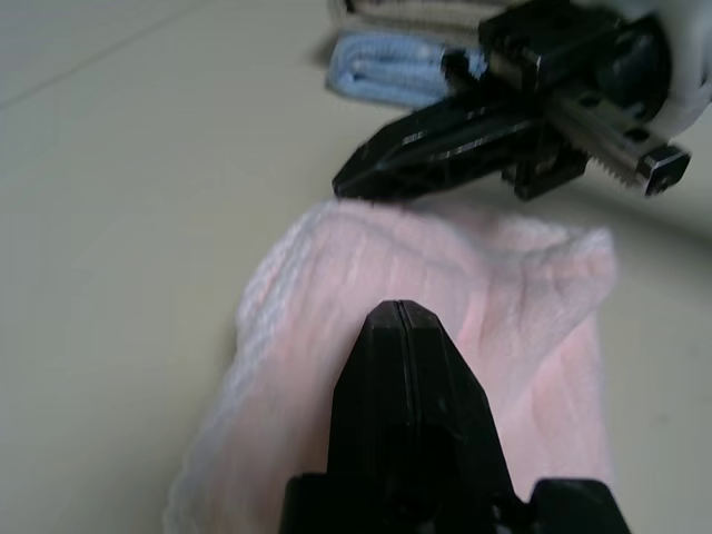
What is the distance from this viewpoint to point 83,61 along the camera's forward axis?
0.347m

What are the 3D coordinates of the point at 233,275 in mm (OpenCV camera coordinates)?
(-60, 1, 213)

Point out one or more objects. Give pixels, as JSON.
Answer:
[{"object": "pink towel", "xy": [535, 289]}]

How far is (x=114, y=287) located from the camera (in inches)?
8.05

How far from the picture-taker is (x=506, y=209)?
26.2 cm

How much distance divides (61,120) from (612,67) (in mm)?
321

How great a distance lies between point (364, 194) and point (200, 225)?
0.110 meters

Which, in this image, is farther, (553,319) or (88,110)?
(88,110)

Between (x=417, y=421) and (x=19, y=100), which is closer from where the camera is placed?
(x=417, y=421)

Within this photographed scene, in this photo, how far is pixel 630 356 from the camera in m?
0.202

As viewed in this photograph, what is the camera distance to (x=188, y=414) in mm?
167

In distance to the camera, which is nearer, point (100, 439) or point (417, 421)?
point (417, 421)

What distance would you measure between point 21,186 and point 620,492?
1.074 feet

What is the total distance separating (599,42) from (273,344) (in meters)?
0.144

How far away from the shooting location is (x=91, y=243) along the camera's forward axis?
22.2 centimetres

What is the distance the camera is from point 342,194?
168 millimetres

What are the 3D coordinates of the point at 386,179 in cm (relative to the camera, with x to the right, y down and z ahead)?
(1.1, -3.5, 16.5)

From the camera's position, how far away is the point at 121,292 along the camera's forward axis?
0.203m
